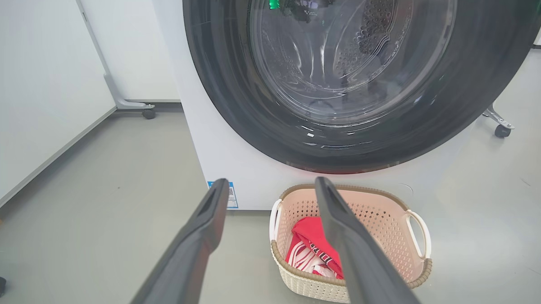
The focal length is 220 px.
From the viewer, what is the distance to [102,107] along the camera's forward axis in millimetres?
889

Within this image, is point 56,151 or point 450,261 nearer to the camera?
point 450,261

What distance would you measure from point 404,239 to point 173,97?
0.980 metres

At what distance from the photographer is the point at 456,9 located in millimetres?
287

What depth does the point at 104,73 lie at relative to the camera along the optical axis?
89.2 centimetres

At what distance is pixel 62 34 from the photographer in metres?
0.684

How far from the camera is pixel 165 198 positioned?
0.662 meters

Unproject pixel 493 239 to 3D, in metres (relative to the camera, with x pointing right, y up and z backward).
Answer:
(0.556, -0.218, -0.534)

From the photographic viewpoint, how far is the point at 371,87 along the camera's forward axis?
0.398 metres

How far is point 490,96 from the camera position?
278 mm

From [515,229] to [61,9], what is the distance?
1498 millimetres

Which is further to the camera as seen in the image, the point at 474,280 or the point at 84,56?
the point at 84,56

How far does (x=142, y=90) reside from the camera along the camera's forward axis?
96.8 cm

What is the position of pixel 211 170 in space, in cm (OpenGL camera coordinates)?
(-13.7, -4.5, -51.9)

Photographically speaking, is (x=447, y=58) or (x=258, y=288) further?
(x=258, y=288)

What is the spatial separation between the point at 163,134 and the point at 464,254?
106.2cm

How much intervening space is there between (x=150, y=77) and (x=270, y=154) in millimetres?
783
